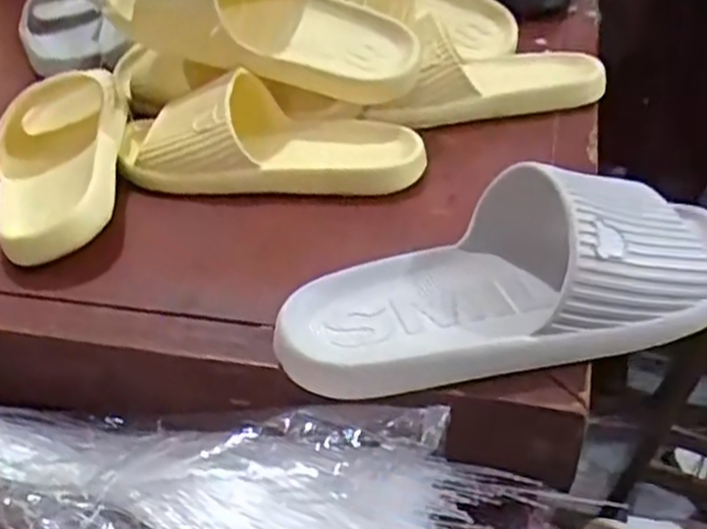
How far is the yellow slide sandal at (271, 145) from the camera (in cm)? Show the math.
Opposite edges: (122, 139), (424, 143)
True size ≈ 23.1 cm
Apparent size = sqrt((424 - 122)^2 + (143 - 139)^2) = 302 px
Focal length ≈ 780 px
Distance = focal length * true size / apparent size = 780 * 23.1 / 302 = 59.7 cm
